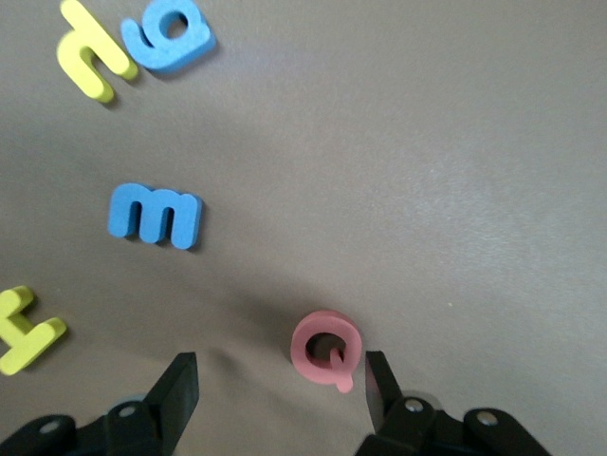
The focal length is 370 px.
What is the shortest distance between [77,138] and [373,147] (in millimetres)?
129

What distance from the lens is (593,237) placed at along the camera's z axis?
0.168 metres

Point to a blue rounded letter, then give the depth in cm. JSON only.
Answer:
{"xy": [171, 35], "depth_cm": 15.3}

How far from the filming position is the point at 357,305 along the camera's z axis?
17.1 cm

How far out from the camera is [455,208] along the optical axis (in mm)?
165

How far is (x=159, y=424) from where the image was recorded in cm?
11.5

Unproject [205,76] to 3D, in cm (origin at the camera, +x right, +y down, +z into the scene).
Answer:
(-4.3, -6.5, 15.6)

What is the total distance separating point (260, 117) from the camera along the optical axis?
159mm

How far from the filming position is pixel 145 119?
0.158 m

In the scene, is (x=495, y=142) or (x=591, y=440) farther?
(x=591, y=440)

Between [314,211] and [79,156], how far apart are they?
0.106 meters

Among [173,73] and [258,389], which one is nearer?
[173,73]

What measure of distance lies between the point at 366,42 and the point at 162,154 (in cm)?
10.0

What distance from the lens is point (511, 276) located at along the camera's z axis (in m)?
0.170

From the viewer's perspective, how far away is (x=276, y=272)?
168 mm

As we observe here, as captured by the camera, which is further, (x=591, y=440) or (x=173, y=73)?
(x=591, y=440)

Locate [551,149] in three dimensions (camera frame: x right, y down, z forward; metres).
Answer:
(0.110, -0.036, 0.162)

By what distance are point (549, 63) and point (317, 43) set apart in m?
0.101
